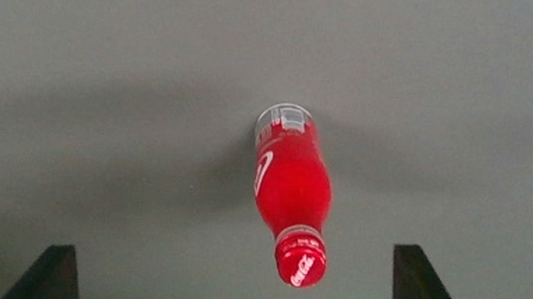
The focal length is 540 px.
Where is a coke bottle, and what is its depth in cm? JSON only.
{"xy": [287, 212], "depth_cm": 31.8}
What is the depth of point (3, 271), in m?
0.480
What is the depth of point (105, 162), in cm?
45.5
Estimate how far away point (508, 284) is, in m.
0.508
